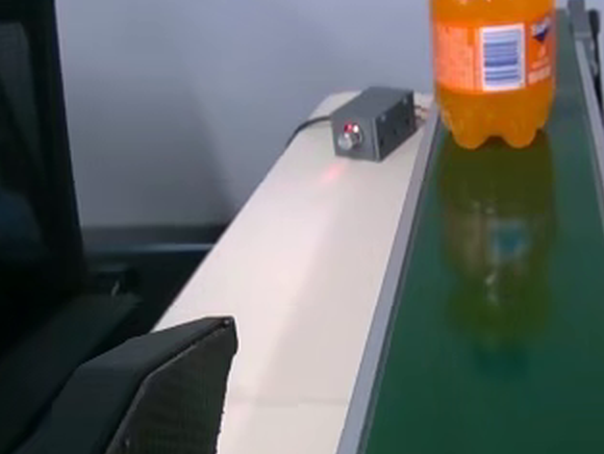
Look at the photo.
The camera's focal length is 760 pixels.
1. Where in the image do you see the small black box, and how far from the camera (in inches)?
(x=374, y=122), 23.7 inches
